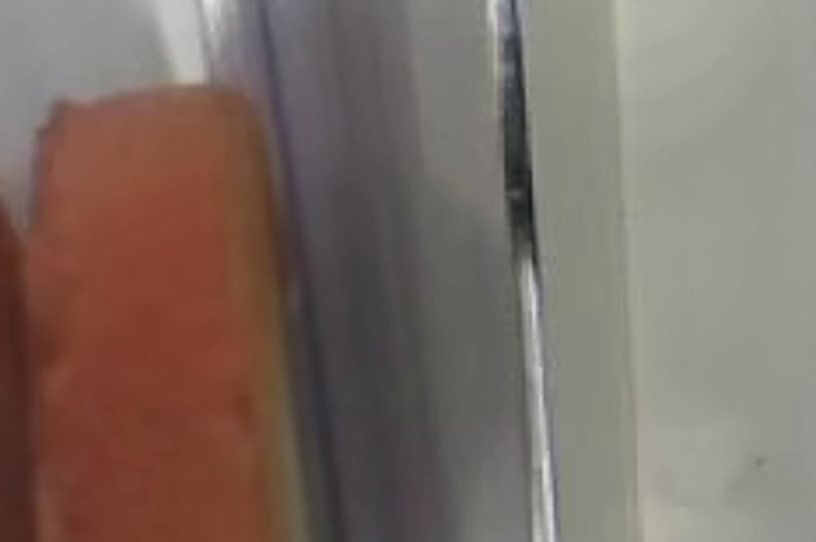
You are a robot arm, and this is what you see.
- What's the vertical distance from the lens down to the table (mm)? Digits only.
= 183
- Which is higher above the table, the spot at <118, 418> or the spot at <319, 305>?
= spot at <118, 418>
